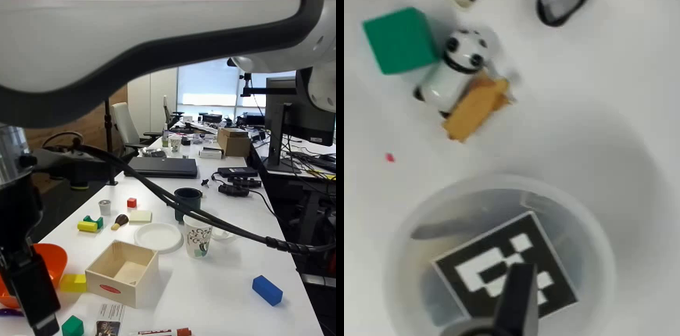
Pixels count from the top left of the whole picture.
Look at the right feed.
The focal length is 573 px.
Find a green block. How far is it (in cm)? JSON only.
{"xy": [401, 42], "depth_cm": 31.5}
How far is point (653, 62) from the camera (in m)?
0.36
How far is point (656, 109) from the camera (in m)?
0.37
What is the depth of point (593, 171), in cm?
37.3
